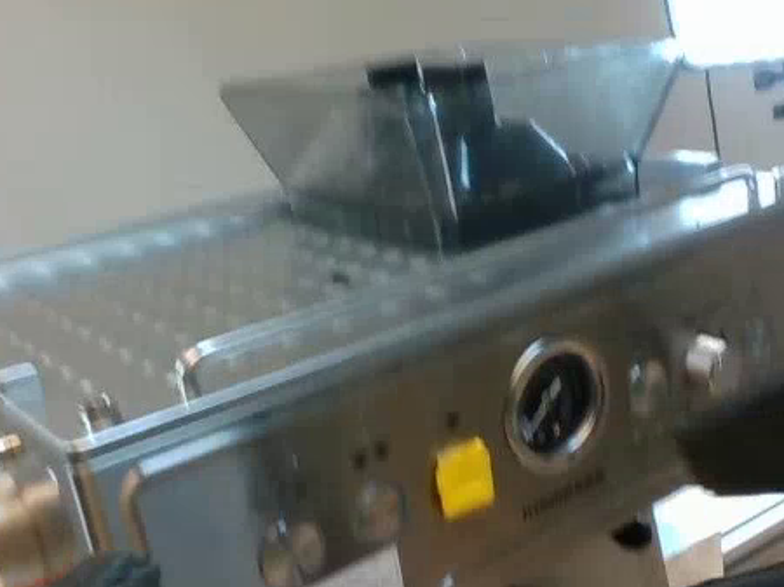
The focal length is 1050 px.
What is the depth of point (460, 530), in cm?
33.5
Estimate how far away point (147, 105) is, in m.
0.872
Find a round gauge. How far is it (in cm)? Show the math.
Position in the image: (556, 399)
Edges: (543, 471), (567, 342)
Size in pixels = sqrt((567 - 543)^2 + (471 - 342)^2) = 131 px
True size: about 4.4 cm
Distance from the camera = focal length * true size / size in pixels = 1050 * 4.4 / 131 = 35.3 cm
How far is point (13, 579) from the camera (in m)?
0.323
